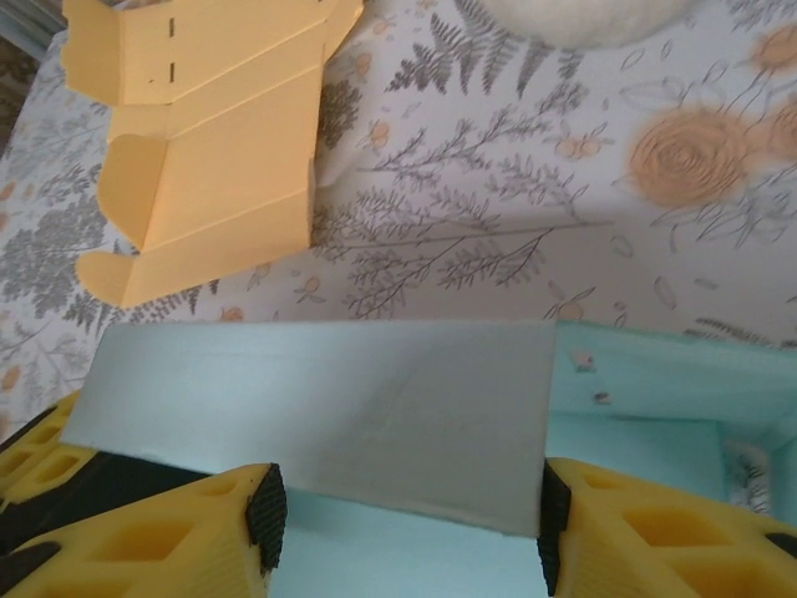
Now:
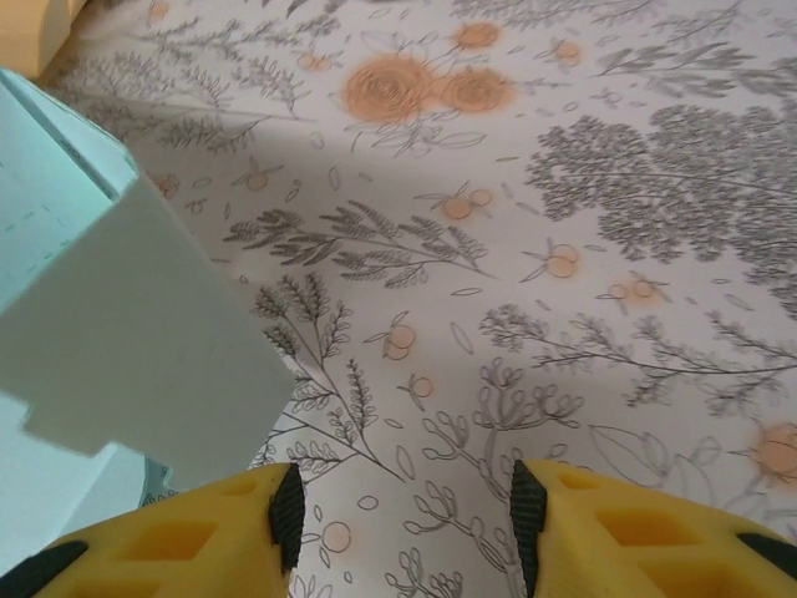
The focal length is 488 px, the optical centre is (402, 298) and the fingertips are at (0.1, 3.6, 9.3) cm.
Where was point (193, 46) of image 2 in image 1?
[431, 164]
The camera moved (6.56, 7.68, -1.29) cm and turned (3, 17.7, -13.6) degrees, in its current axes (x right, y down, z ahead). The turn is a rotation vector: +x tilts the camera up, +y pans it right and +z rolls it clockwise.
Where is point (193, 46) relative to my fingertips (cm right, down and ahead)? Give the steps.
Match in image 1: (431, 164)
Lens distortion: small
With the camera's turn undone = (431, 164) rotated by (-3, -17.7, 13.6) degrees = (308, 181)
Disparity in y = 181 - 46 = 135 px
Pixels from centre = 181 - 298 = -117 px
Depth = (focal length * move down - pixels from centre * move ahead) / disparity = (488 * 7.68 - (-117) * (-1.29)) / 135 = (3747.84 - 150.93) / 135 = 3596.91 / 135 = 26.6 cm
Right of the camera ≈ -11.6 cm
Down from the camera ≈ -13.9 cm
Offset = (right, down, depth) - fingertips = (-11.6, -13.9, 26.6) - (0.1, 3.6, 9.3) = (-11.7, -17.5, 17.3) cm
Would the fingertips close on that exact spot? no
